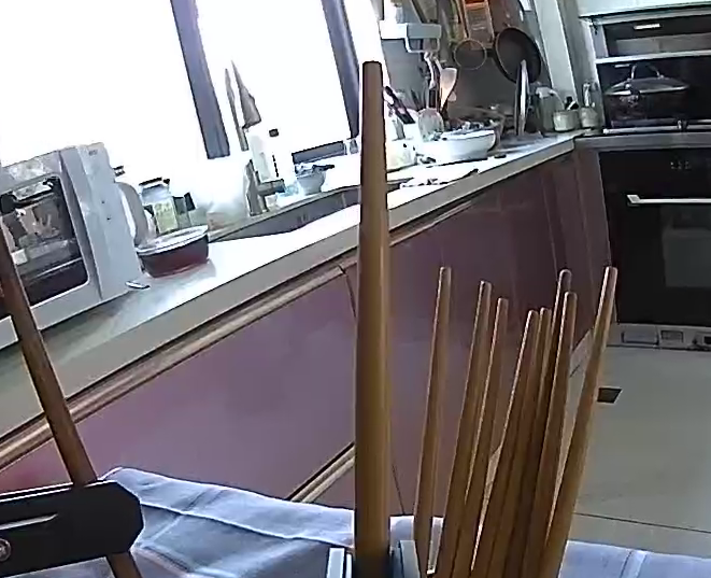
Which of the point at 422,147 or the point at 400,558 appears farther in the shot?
the point at 422,147

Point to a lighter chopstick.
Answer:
(370, 362)

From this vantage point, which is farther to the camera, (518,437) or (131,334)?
(131,334)

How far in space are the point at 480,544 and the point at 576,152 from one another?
2.19 m

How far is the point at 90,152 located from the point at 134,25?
2.861 feet

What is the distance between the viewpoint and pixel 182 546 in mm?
444

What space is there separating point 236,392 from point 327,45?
1746 mm

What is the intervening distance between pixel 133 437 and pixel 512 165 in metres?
1.29

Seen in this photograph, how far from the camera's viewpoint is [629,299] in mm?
2279

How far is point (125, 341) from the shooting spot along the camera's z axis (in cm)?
79.3

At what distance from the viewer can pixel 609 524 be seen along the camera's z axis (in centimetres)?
141.2

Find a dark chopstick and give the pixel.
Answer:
(51, 383)

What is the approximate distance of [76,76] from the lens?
1.48 metres

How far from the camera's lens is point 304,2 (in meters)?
2.23

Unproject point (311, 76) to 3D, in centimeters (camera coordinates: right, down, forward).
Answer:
(-15.5, -75.8, 226.6)

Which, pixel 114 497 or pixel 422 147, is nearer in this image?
pixel 114 497

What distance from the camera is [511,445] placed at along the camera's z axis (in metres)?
0.24

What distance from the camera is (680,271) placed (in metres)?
2.14

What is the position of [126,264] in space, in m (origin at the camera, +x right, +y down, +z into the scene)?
(-0.362, -0.048, 1.010)
